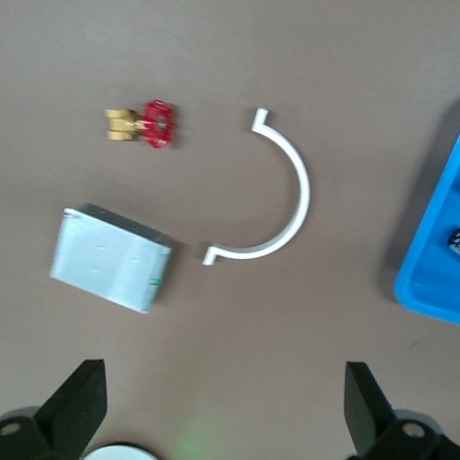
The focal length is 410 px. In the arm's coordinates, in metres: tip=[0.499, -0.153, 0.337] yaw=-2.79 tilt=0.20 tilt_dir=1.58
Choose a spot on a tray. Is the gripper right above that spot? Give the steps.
Tray: at (418, 286)
Spot straight below the gripper: (261, 201)
Offset right in the image ~ 0.197 m
Offset up in the image ~ -0.110 m
Image right, in the arm's axes = (cos(yaw), sin(yaw)) = (cos(-2.79), sin(-2.79)) = (-0.939, -0.344)
Image up, in the arm's axes = (-sin(yaw), cos(yaw)) = (0.344, -0.939)
Move = offset right * image right + offset up * image up = 0.197 * (-0.939, -0.344) + (-0.110) * (0.344, -0.939) = (-0.223, 0.036) m
Target = tip + move = (0.499, -0.153) + (-0.223, 0.036) = (0.276, -0.117) m
Length of the move = sqrt((-0.223)**2 + 0.036**2) = 0.226 m
Lined up (within 0.02 m)? 0.226 >= 0.02, so no
